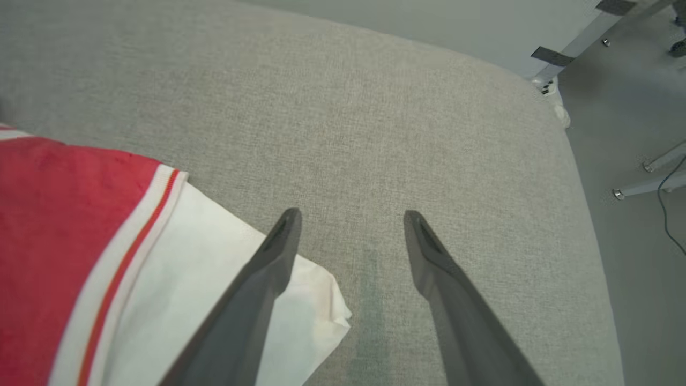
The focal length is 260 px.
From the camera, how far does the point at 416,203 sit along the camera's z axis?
175 mm

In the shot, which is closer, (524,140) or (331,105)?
(331,105)

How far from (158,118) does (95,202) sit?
6.1cm

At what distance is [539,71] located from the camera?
430 millimetres

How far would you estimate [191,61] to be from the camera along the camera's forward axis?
0.187 metres

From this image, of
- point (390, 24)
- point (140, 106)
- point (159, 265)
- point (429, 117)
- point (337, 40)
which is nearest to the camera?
point (159, 265)

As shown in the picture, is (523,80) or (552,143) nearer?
(552,143)

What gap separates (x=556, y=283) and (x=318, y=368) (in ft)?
0.564

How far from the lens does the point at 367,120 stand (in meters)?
0.194

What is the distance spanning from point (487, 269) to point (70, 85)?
0.972 feet

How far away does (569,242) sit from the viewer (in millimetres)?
197

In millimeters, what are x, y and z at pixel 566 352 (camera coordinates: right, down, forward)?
(146, 104, 163)

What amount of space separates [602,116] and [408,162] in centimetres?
114.6

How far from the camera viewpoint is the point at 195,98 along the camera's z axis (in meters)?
0.175

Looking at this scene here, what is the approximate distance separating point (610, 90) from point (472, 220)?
4.230 ft

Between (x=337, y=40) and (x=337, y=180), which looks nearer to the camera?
(x=337, y=180)

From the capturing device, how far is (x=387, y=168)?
181 millimetres

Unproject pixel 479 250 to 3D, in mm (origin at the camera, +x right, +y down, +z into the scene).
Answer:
(92, 39, 173)

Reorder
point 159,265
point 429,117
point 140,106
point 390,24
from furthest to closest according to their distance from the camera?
point 390,24
point 429,117
point 140,106
point 159,265

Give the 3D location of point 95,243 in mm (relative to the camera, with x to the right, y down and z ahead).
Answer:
(-125, 26, 128)

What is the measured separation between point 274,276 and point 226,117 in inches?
5.12

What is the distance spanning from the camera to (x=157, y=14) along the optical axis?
0.205m

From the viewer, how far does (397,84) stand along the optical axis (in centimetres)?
21.8
